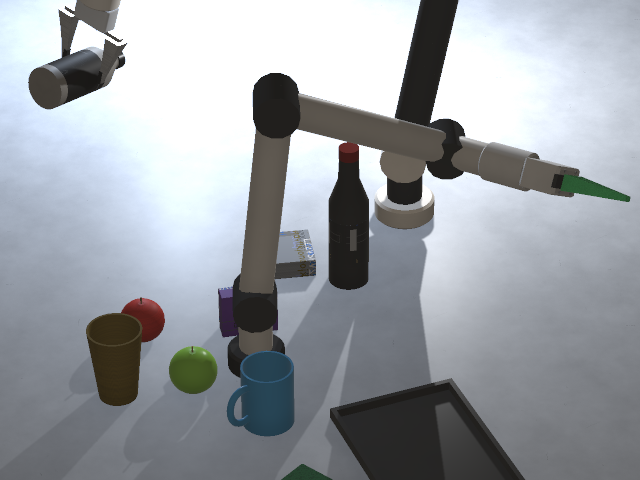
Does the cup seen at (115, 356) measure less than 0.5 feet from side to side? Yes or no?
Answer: Yes
